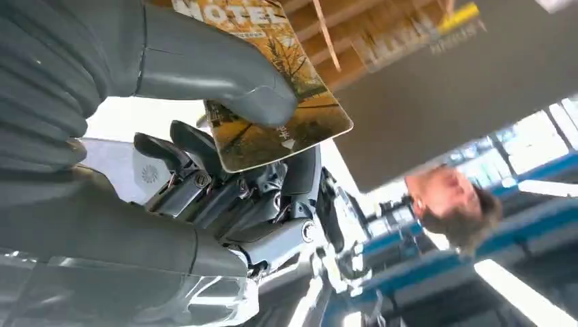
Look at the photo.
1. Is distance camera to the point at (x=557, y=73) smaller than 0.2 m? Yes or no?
No
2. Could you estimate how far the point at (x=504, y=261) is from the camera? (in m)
3.390 m
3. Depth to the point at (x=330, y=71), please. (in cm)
26.6 cm
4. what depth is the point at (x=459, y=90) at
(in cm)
32.1 cm
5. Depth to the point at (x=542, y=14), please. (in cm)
31.2 cm
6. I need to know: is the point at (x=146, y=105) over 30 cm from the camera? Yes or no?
Yes
